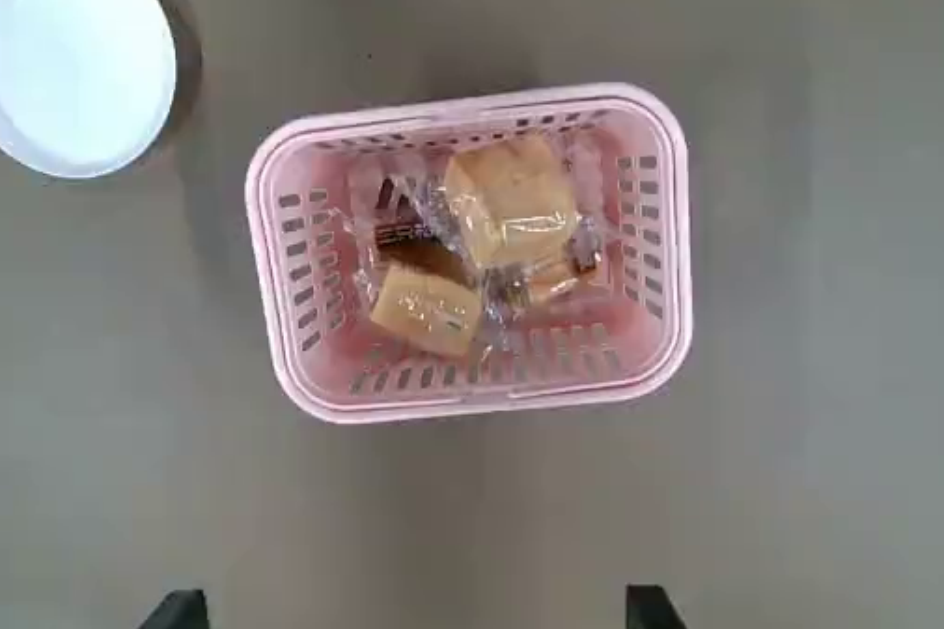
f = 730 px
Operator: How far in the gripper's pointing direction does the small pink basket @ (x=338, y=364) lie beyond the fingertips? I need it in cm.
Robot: approximately 39.9 cm
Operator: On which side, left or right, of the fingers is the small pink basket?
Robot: left
